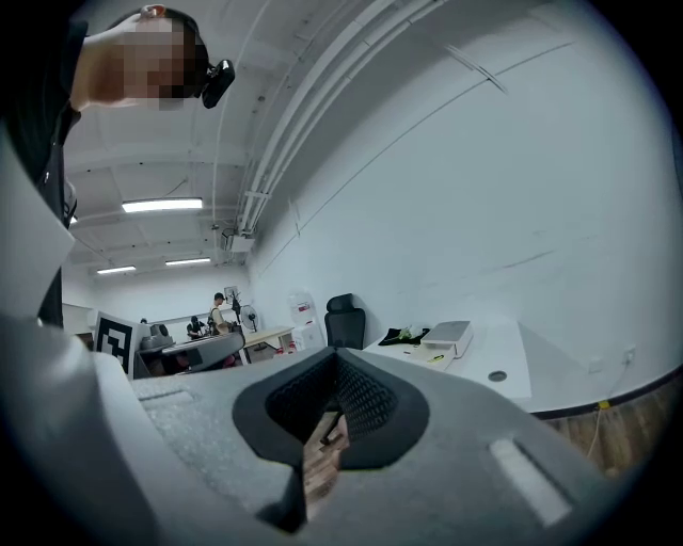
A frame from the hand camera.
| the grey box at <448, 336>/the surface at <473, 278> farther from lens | The surface at <473, 278> |
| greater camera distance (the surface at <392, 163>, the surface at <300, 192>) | The surface at <300, 192> |
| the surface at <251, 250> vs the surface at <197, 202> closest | The surface at <197, 202> |
